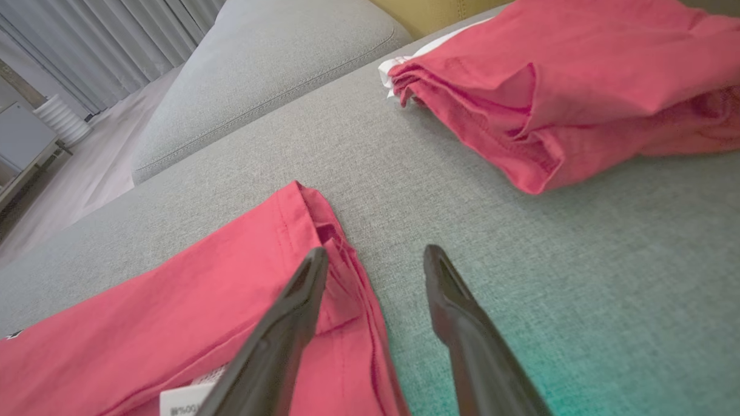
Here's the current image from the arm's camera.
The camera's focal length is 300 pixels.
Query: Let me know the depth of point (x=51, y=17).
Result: Close to 257.4 cm.
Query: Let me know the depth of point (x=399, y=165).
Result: Close to 17.6 cm.
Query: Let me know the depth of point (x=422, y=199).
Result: Close to 15.4 cm.
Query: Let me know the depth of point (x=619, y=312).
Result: Close to 9.6 cm.
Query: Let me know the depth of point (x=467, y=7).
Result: Close to 43.7 cm.
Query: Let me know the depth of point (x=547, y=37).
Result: Close to 15.4 cm.
